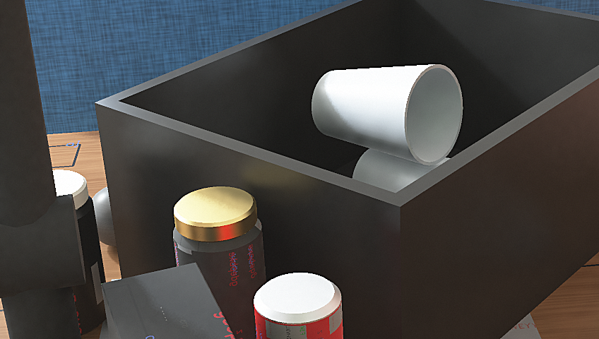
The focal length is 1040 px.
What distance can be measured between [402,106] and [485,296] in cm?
17.9

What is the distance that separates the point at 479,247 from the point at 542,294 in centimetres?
13.3

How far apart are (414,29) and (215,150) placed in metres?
0.40

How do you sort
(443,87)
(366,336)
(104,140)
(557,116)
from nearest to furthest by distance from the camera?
(366,336) < (557,116) < (104,140) < (443,87)

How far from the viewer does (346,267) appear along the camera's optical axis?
69.4 centimetres

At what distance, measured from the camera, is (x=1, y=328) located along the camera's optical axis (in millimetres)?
848

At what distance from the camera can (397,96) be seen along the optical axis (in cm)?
86.0

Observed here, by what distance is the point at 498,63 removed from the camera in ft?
3.36

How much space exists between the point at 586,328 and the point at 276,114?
0.35m

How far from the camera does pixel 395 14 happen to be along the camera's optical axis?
42.44 inches

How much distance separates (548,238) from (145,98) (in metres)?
0.34

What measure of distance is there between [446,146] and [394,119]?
0.242 feet

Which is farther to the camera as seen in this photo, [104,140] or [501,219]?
[104,140]

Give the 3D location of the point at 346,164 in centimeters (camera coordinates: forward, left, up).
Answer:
(108.0, -4.9, 0.6)

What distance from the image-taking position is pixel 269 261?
2.454 feet

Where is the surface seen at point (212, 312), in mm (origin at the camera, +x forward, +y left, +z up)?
(587, 49, -81)

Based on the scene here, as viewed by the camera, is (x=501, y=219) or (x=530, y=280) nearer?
(x=501, y=219)

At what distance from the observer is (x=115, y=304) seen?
600mm

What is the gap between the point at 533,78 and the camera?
1002 mm

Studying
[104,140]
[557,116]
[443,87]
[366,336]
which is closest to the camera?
[366,336]

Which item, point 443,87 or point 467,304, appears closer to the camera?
point 467,304

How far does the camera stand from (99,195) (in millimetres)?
936

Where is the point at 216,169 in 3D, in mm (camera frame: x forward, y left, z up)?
(750, 60, 0)
